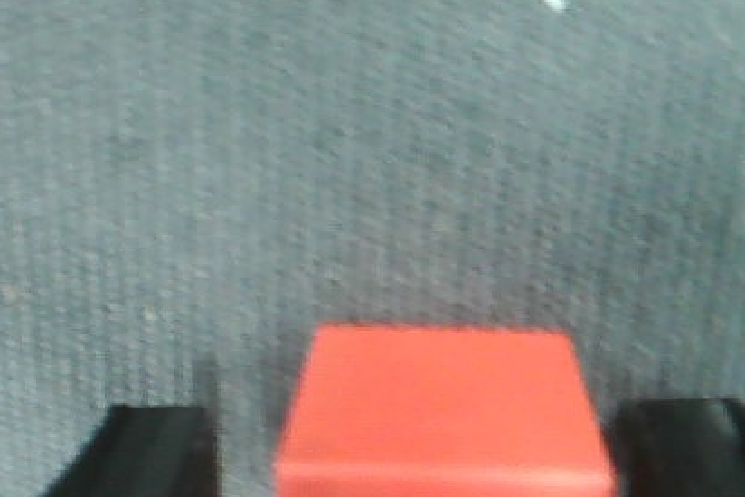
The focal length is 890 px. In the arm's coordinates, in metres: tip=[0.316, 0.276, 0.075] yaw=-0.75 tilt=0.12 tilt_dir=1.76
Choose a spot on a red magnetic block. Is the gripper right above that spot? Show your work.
Red magnetic block: at (447, 479)
Where the gripper would land: (415, 441)
Error right in the picture ≈ 0.005 m
Error up in the picture ≈ 0.014 m (as if seen from straight overhead; perspective puts the point's pixel below the landing spot)
Picture right, in the arm's axes = (cos(yaw), sin(yaw)) = (cos(-0.75), sin(-0.75)) = (0.732, -0.682)
Picture up, in the arm's axes = (-sin(yaw), cos(yaw)) = (0.682, 0.732)
Move = error right · picture right + error up · picture up = 0.005 · (0.732, -0.682) + 0.014 · (0.682, 0.732) = (0.013, 0.007) m
New position = tip + move = (0.316, 0.276) + (0.013, 0.007) = (0.329, 0.283) m
Distance to move = √(0.013² + 0.007²) = 0.015 m
Lined up (within 0.02 m)? 0.015 < 0.02, so yes
